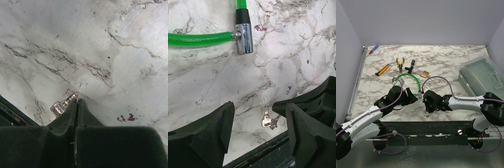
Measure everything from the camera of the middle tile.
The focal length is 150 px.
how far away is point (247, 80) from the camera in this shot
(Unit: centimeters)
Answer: 24.1 centimeters.
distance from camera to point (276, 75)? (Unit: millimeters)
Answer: That's 277 millimeters.
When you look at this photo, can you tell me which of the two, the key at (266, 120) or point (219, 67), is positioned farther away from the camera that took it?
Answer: the key at (266, 120)
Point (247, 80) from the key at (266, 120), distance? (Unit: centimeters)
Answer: Straight line: 8.8 centimeters.
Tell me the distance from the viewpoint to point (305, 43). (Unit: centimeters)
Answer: Approximately 31.1 centimeters.
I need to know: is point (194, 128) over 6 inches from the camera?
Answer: nope
